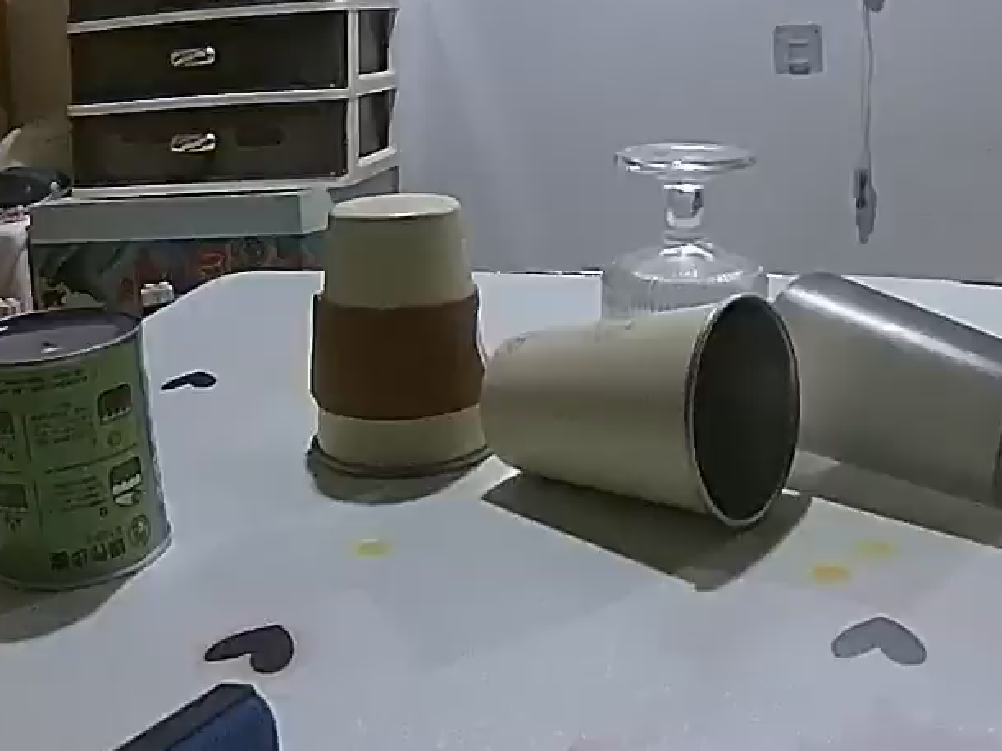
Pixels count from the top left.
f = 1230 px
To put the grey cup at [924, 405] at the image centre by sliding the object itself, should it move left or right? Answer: Left.
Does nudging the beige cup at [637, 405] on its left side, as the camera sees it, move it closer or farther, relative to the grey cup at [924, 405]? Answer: Closer.
